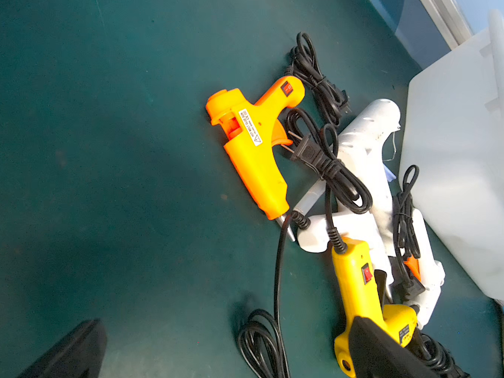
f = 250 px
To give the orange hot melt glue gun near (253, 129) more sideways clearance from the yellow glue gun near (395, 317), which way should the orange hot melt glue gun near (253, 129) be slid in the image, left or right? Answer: Left.
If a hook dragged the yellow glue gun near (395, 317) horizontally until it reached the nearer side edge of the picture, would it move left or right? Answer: Right.
